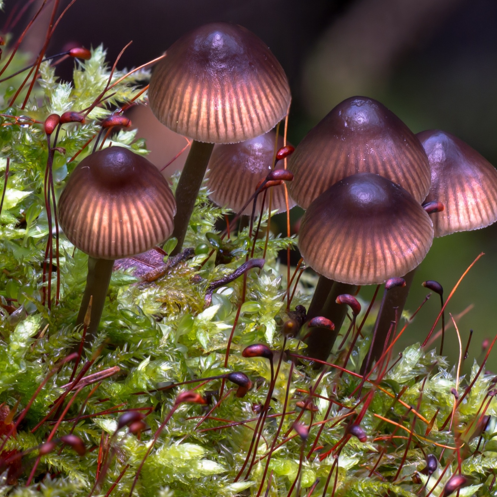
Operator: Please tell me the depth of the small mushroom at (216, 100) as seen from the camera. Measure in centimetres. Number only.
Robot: 7.0
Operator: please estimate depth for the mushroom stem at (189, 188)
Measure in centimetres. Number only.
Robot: 7.8
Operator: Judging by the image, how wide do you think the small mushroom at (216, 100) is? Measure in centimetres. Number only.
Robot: 1.1
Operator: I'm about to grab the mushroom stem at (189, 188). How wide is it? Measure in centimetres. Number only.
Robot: 0.2
